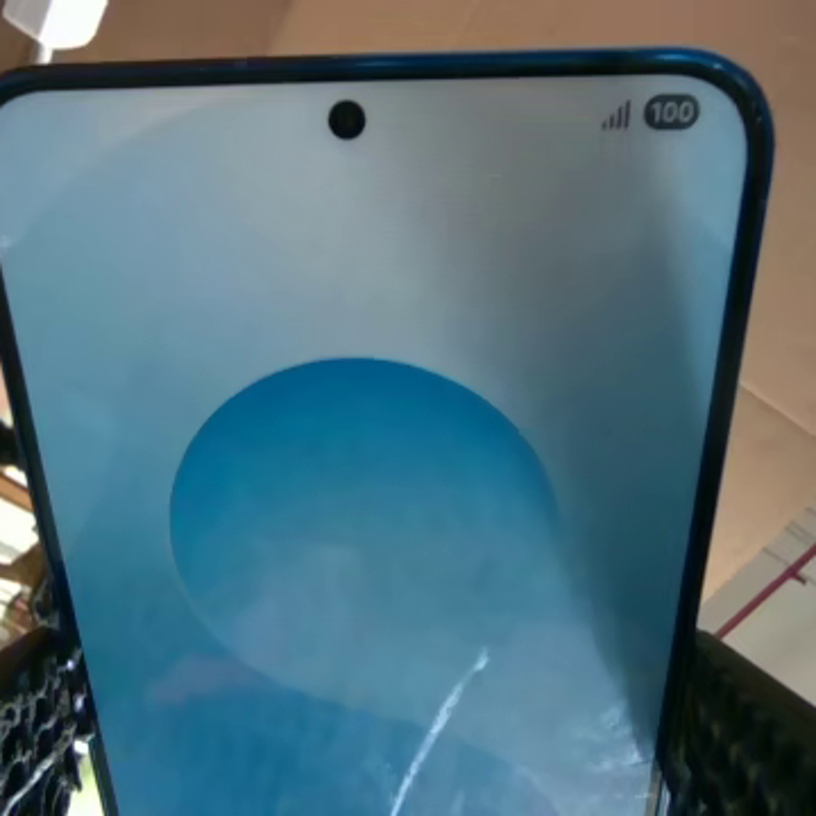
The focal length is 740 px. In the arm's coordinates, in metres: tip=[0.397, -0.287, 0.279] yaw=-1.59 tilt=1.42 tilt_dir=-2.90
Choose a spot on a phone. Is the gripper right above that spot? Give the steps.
Phone: at (363, 456)
Going straight down, the gripper lands at: (371, 668)
Offset right in the picture ≈ 0.025 m
Offset up in the picture ≈ 0.007 m
Picture right, in the arm's axes = (cos(yaw), sin(yaw)) = (cos(-1.59), sin(-1.59)) = (-0.019, -1.000)
Picture up, in the arm's axes = (-sin(yaw), cos(yaw)) = (1.000, -0.019)
Move = offset right · picture right + offset up · picture up = 0.025 · (-0.019, -1.000) + 0.007 · (1.000, -0.019) = (0.007, -0.025) m
New position = tip + move = (0.397, -0.287) + (0.007, -0.025) = (0.404, -0.312) m
Length of the move = √(0.007² + (-0.025)²) = 0.026 m
Lined up (within 0.02 m)? 0.026 ≥ 0.02, so no
